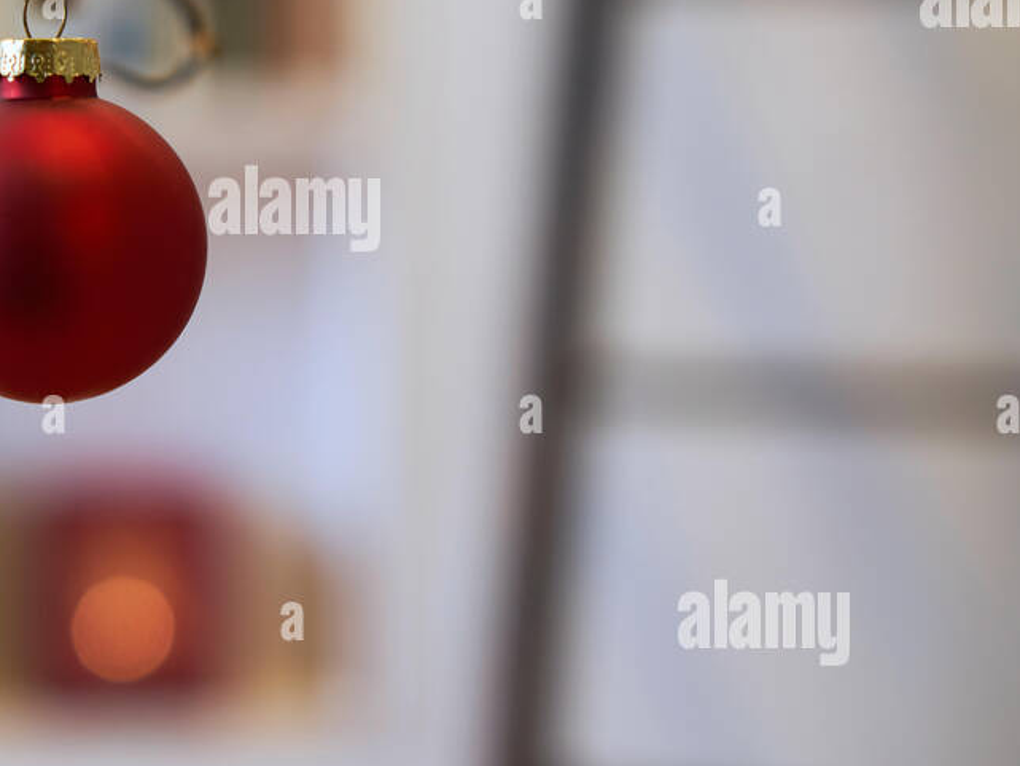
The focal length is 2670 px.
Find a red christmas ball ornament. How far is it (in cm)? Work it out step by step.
Pixel: (51, 234)
Edge pixels: (46, 40), (51, 392)
Span in pixels = √((51 − 46)² + (392 − 40)²) = 352 px
Real span ≈ 6.7 cm
Distance = focal length × real span ÷ span in pixels = 2670 × 6.7 ÷ 352 = 50.8 cm
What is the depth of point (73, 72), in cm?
52.1
